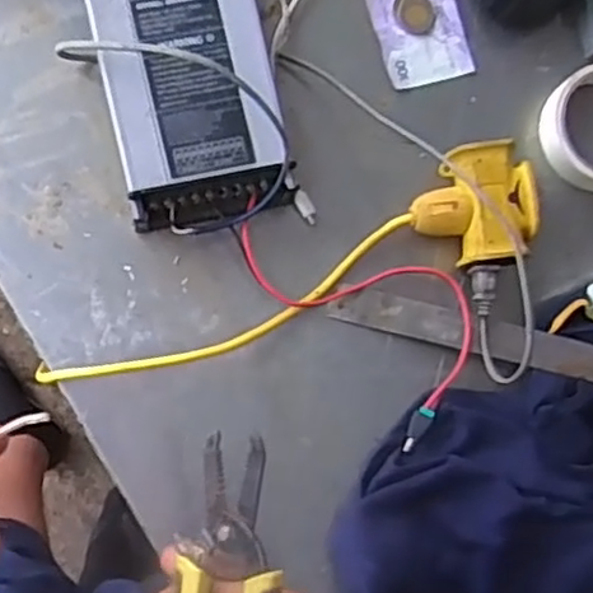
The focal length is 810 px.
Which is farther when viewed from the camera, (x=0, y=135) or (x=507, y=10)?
(x=507, y=10)

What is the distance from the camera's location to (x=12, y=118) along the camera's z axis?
21.95 inches

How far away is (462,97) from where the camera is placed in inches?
24.58

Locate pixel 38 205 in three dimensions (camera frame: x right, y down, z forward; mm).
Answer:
(-175, -61, 552)

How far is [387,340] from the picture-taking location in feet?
1.900

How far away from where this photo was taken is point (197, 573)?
1.328 ft

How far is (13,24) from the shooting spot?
569mm

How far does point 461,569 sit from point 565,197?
0.948 ft

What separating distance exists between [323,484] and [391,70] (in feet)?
1.005

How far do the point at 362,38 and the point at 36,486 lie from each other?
2.344 feet

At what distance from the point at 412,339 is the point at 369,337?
0.100 feet

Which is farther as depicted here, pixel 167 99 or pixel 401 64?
pixel 401 64

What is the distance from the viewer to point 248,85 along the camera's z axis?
54.3cm

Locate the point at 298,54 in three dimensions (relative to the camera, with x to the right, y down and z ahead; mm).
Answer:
(1, -176, 612)

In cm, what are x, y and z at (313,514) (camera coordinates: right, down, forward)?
(1.2, 15.1, 55.1)

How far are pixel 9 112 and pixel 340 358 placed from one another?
0.927 ft

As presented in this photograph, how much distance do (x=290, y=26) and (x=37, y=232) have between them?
235 millimetres

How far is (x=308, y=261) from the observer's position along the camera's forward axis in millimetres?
575

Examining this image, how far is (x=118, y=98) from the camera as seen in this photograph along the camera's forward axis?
525mm

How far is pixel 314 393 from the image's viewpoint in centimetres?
56.9
